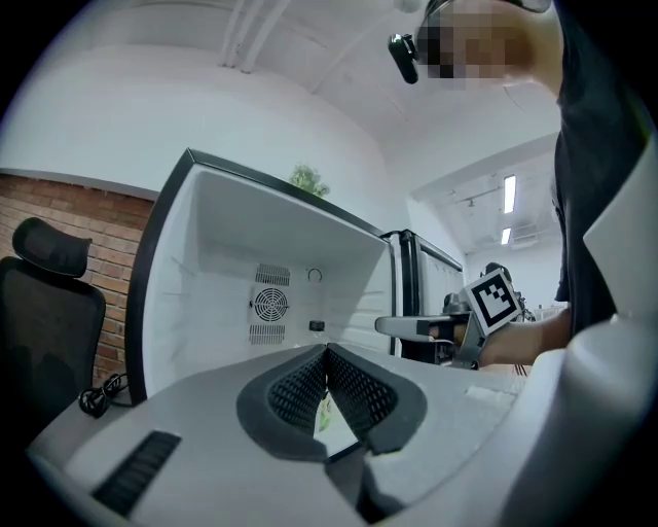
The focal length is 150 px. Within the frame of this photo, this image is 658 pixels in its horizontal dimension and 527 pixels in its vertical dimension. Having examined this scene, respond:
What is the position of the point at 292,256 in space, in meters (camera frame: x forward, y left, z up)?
(0.397, 0.096, 0.020)

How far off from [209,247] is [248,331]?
8.29 inches

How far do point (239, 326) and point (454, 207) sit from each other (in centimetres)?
379.1

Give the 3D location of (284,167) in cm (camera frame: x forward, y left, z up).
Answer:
(80.8, 26.4, 57.2)

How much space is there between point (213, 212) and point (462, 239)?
5.31 m

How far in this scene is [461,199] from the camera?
2.32 m

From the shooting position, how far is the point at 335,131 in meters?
1.21

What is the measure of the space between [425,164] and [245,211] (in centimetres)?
174.9

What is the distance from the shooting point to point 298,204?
0.22 metres

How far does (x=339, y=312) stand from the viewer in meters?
0.42

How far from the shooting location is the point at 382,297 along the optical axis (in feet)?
1.07

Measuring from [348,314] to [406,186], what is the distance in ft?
5.07

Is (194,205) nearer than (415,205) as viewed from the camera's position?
Yes

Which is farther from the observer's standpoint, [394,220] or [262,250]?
[394,220]

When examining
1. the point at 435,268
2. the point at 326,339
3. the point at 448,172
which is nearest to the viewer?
the point at 435,268

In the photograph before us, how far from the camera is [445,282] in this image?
409 millimetres

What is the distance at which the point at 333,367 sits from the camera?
88 mm

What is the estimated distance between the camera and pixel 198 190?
155 mm

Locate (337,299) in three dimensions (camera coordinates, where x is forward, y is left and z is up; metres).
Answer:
(0.434, -0.024, -0.098)

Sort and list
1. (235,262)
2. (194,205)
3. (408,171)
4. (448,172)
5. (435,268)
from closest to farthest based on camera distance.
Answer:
1. (194,205)
2. (235,262)
3. (435,268)
4. (448,172)
5. (408,171)

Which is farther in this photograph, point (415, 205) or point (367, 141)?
point (367, 141)

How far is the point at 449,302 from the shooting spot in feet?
0.64

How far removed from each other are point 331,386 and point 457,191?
134.85 inches
